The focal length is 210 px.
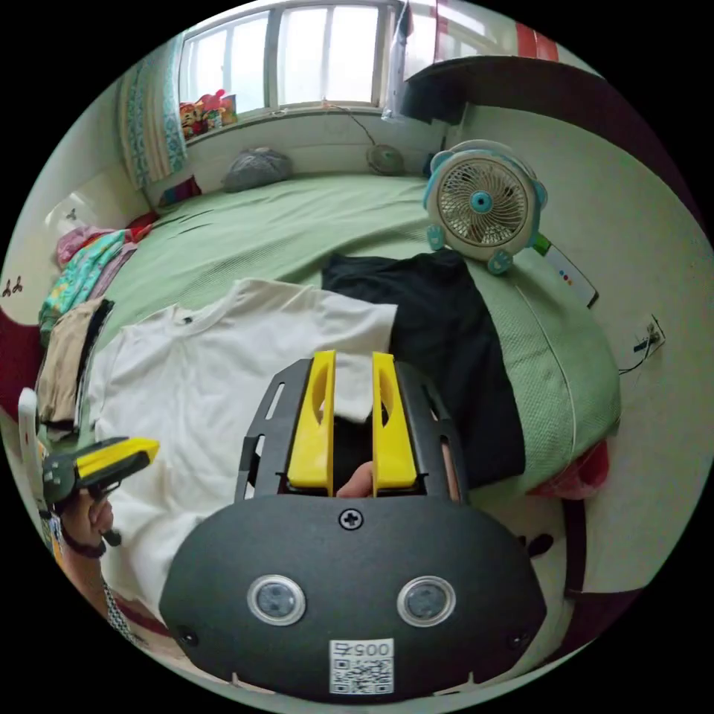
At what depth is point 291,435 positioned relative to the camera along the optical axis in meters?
0.071

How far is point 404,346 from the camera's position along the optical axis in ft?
0.842

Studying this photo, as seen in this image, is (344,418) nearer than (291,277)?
Yes

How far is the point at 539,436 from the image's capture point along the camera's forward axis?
8.52 inches

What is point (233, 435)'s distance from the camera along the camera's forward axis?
20.9 cm

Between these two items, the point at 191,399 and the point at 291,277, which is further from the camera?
the point at 291,277

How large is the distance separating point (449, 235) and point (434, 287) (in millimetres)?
202

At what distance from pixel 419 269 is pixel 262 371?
0.293 m

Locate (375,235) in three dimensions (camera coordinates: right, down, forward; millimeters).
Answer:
(34, -268, 397)

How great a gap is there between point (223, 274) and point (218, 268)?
3.0cm

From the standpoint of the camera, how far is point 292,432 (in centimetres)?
7.2

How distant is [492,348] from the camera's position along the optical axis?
0.262 m

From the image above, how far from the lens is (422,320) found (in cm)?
27.8

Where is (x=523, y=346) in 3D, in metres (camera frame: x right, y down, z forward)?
(0.280, -0.024, 0.287)

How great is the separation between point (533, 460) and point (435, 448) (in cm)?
27.9

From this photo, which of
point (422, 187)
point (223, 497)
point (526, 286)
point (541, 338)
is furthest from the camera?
point (422, 187)

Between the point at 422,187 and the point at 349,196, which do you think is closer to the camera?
the point at 349,196

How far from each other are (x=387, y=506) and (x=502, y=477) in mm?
240

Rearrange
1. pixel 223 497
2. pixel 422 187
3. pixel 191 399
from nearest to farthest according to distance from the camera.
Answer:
pixel 223 497 < pixel 191 399 < pixel 422 187

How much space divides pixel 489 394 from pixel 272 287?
349mm

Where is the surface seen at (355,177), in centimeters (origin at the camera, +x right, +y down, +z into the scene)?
(-2.3, -94.1, 82.3)

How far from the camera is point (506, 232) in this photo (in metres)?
0.320

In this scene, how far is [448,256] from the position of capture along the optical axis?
0.321 m
